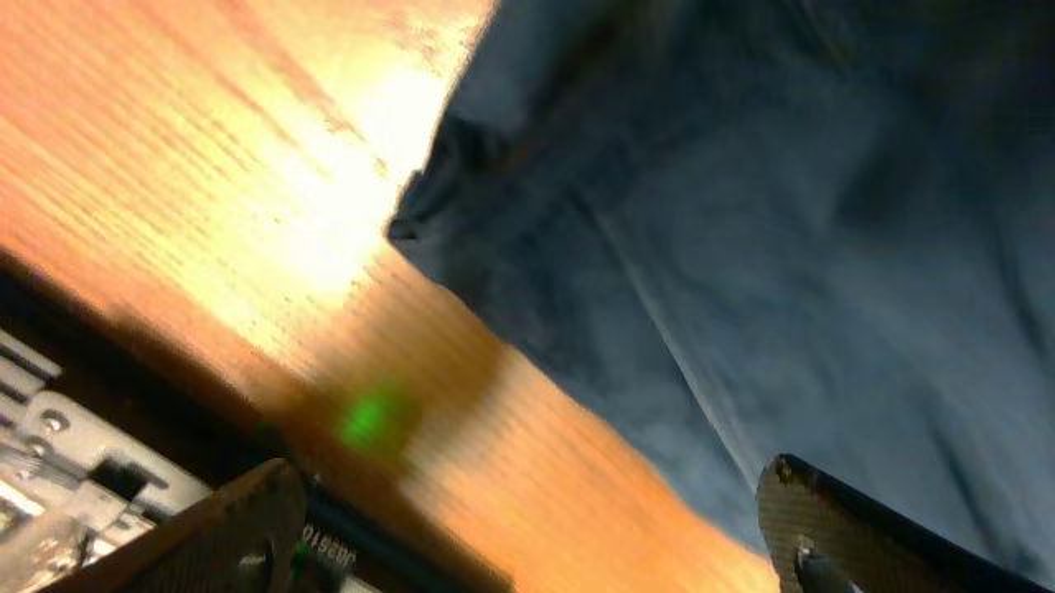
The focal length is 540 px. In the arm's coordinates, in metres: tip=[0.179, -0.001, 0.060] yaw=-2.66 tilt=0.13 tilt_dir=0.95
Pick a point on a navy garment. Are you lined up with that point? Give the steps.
Navy garment: at (727, 206)
Going straight down, the gripper lands at: (559, 285)
Error right in the picture ≈ 0.044 m
Error up in the picture ≈ 0.028 m
Picture right, in the arm's axes = (cos(yaw), sin(yaw)) = (cos(-2.66), sin(-2.66)) = (-0.886, -0.463)
Picture up, in the arm's axes = (-sin(yaw), cos(yaw)) = (0.463, -0.886)
Move = error right × picture right + error up × picture up = 0.044 × (-0.886, -0.463) + 0.028 × (0.463, -0.886) = (-0.026, -0.045) m
Goal = tip + move = (0.179, -0.001) + (-0.026, -0.045) = (0.153, -0.046) m
Distance to move = √((-0.026)² + (-0.045)²) = 0.052 m
Lined up (within 0.02 m)? 0.052 ≥ 0.02, so no
